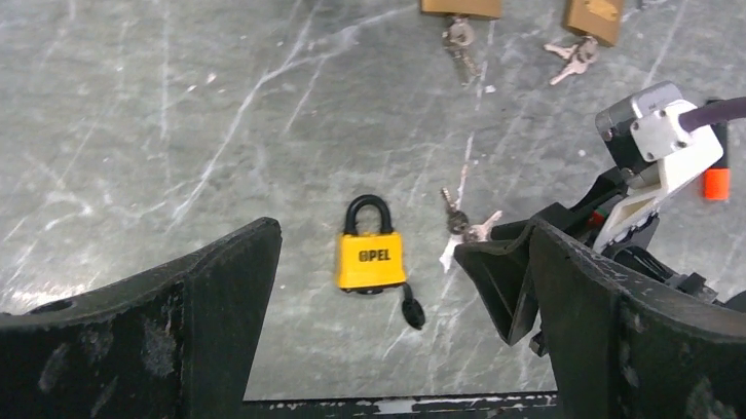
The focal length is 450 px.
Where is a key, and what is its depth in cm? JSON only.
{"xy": [457, 219], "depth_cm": 35.7}
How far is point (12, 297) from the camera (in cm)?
24.8
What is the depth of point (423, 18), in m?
0.33
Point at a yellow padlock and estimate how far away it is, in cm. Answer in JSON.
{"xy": [370, 270], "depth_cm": 30.2}
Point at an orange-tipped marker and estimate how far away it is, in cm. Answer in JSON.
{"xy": [715, 180], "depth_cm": 46.3}
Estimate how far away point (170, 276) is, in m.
0.09
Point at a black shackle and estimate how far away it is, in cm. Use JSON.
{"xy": [367, 200], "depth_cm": 31.3}
